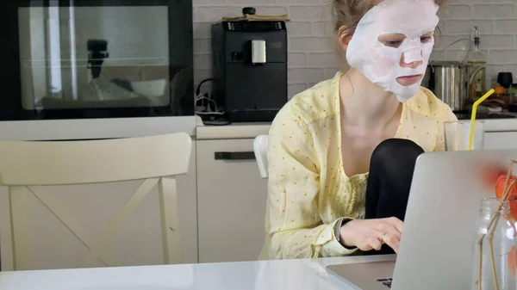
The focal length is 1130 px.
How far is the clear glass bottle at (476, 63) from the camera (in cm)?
417.3
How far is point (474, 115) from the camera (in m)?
1.948
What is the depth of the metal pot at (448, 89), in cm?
398.7
